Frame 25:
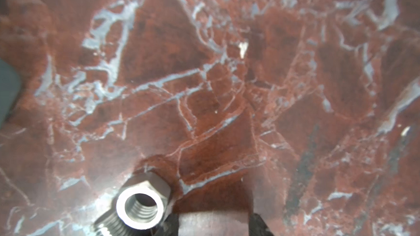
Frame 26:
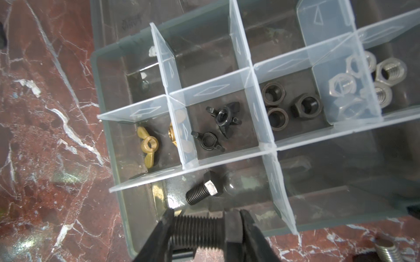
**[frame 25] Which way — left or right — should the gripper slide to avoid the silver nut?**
Right.

